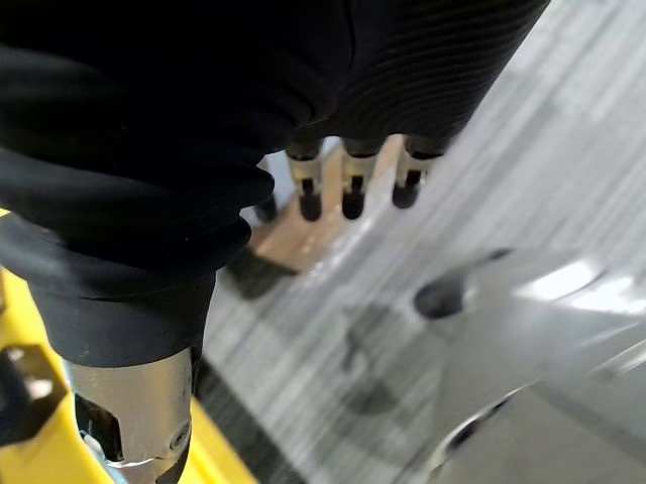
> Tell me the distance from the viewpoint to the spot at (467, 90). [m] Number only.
0.082
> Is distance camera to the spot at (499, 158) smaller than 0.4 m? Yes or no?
No.
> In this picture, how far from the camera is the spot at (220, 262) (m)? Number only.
0.070
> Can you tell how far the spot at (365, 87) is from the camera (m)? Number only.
0.075
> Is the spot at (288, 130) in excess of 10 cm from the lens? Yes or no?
No.
